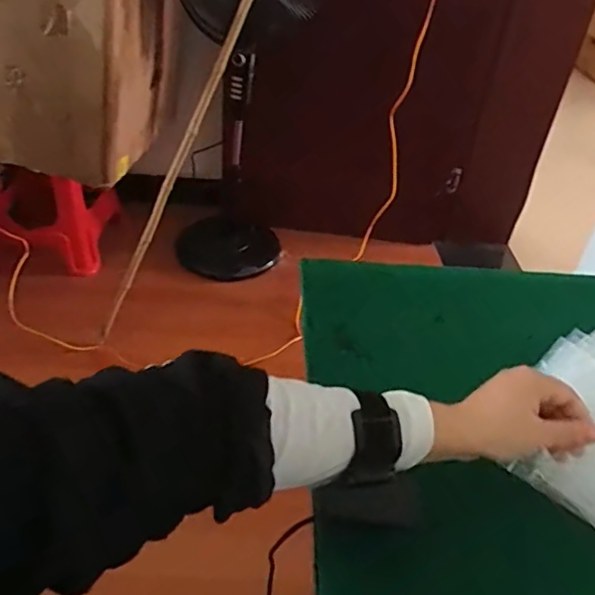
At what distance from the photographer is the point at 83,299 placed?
1714mm

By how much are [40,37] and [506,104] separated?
132.9 centimetres

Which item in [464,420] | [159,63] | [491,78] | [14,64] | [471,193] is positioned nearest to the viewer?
[464,420]

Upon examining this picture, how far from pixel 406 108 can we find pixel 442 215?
17.45 inches

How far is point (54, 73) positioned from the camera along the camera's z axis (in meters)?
1.29

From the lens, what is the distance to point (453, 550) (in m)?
0.49

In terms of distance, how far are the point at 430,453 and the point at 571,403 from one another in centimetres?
12.6

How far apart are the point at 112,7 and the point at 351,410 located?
1101 mm

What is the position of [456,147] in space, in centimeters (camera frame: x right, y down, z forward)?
(51.4, -48.9, 185.3)

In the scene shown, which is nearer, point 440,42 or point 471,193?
point 440,42

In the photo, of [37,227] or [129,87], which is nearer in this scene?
[129,87]

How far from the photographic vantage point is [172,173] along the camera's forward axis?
145.9 cm

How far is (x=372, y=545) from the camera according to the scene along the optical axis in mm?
495

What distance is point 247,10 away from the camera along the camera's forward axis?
1293mm

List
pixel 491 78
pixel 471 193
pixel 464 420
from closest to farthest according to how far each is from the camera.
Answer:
pixel 464 420
pixel 491 78
pixel 471 193

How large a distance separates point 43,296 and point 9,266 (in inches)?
5.33

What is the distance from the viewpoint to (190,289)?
183.2 cm

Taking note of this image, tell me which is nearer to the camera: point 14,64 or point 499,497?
point 499,497

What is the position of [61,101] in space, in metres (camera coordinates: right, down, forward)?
(-0.561, -0.468, 1.332)

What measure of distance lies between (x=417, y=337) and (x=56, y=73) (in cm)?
109.4

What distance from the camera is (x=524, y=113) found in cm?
179.7

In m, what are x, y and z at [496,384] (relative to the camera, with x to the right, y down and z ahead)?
(0.160, 0.069, 0.470)

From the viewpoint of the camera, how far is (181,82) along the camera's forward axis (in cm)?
169.4
